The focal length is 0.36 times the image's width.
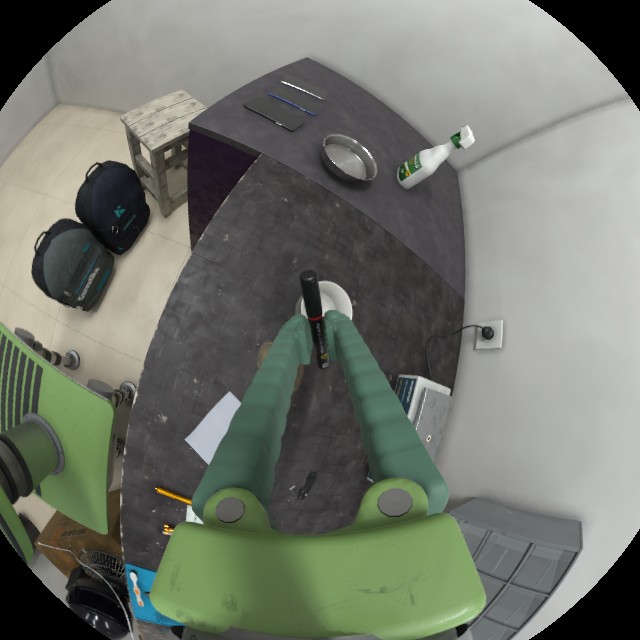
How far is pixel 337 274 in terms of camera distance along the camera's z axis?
42.5cm

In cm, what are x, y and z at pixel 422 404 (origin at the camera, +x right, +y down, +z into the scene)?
(19.6, 16.2, 39.2)

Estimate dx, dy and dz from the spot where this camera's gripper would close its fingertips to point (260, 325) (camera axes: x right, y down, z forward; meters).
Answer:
(-0.089, -0.005, 0.114)

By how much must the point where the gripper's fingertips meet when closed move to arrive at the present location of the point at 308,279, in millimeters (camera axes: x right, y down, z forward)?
(-7, -47, -47)

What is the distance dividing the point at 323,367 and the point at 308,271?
13.2 cm

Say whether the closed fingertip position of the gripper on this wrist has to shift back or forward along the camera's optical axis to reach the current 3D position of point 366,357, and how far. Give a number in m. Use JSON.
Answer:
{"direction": "back", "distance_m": 0.097}

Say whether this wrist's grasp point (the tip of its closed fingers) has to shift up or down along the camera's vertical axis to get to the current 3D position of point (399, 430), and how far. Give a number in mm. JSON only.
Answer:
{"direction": "down", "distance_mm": 27}

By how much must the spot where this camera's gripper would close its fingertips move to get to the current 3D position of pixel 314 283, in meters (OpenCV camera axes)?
(-0.002, -0.043, -0.045)

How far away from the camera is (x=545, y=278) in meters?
0.412

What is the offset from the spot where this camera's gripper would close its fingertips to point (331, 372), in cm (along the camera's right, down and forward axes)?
(2.3, 7.9, 16.3)

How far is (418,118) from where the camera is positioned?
68.3cm

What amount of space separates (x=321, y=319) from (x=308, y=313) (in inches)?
0.63

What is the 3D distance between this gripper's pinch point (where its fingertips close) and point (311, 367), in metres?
0.161

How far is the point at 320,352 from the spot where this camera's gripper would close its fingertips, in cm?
3.3

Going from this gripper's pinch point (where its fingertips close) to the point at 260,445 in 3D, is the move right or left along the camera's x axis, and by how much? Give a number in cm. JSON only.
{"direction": "left", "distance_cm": 2.1}

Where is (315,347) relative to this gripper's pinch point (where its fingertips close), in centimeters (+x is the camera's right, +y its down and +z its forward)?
(-0.2, 1.7, 1.9)

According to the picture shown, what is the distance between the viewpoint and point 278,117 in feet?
1.297

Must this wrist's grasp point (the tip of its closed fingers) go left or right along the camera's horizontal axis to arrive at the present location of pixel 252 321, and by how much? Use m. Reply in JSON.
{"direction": "left", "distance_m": 0.101}

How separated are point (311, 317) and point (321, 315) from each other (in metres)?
0.010

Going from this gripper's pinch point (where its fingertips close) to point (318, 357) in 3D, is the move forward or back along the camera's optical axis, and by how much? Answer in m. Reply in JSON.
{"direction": "forward", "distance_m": 0.031}
